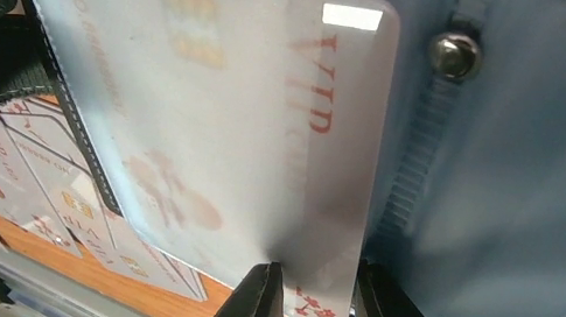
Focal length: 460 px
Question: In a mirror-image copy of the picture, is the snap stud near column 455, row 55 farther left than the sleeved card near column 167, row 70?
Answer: yes

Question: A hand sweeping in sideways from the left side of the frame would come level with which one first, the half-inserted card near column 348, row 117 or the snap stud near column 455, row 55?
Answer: the half-inserted card

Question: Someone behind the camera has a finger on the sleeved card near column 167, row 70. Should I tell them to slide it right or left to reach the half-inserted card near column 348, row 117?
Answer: right

